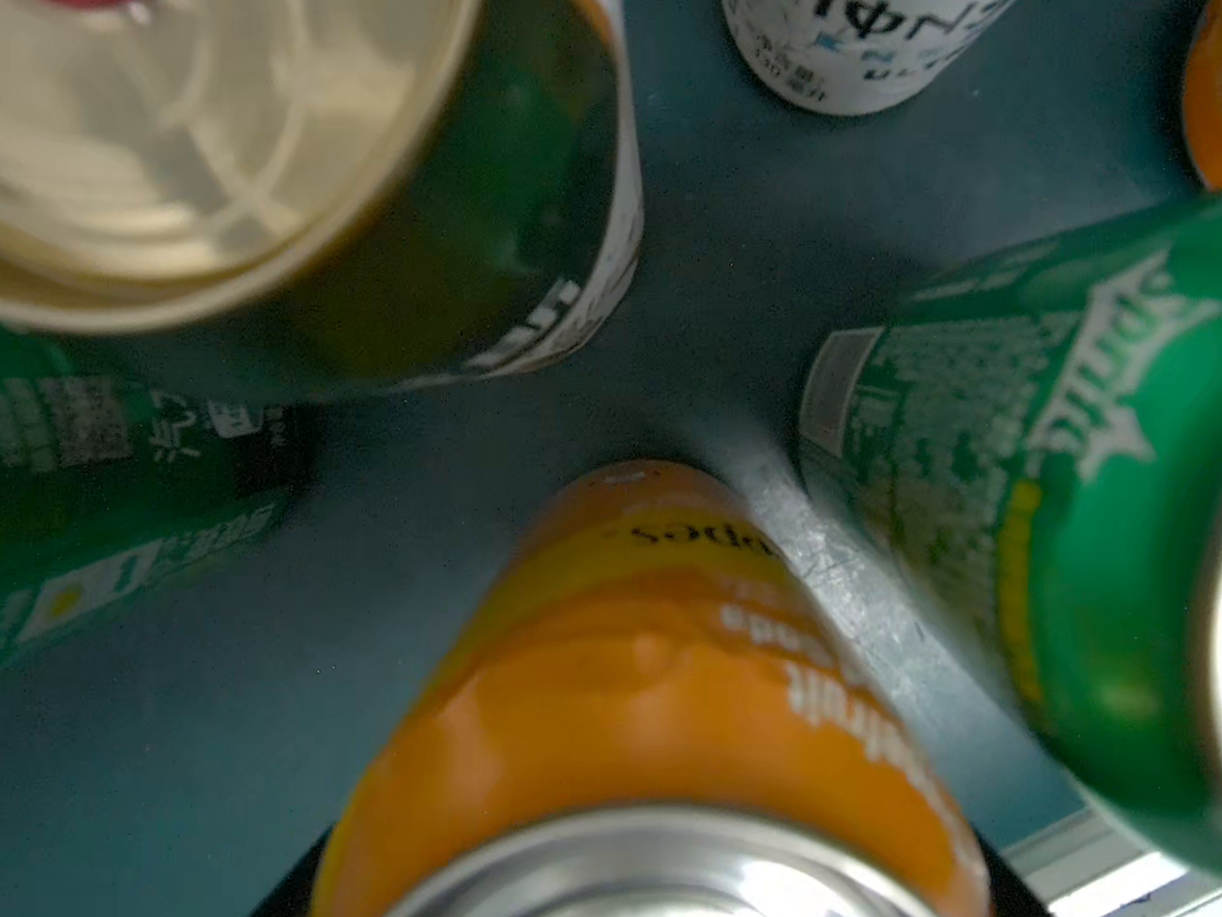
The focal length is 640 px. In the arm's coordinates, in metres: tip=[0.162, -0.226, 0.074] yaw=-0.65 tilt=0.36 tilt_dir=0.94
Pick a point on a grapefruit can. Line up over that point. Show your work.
Grapefruit can: at (639, 682)
Going straight down, the gripper lands at: (654, 624)
Error right in the image ≈ 0.000 m
Error up in the image ≈ 0.035 m, after correcting for the viewing angle (in raw pixels, the point is below the landing spot)
Image right, in the arm's axes = (cos(yaw), sin(yaw)) = (cos(-0.65), sin(-0.65)) = (0.796, -0.605)
Image up, in the arm's axes = (-sin(yaw), cos(yaw)) = (0.605, 0.796)
Move = error right × image right + error up × image up = 0.000 × (0.796, -0.605) + 0.035 × (0.605, 0.796) = (0.021, 0.028) m
Target = tip + move = (0.162, -0.226) + (0.021, 0.028) = (0.183, -0.198) m
Distance to move = √(0.021² + 0.028²) = 0.035 m
Lined up before moving (within 0.02 m)? 0.035 ≥ 0.02, so no
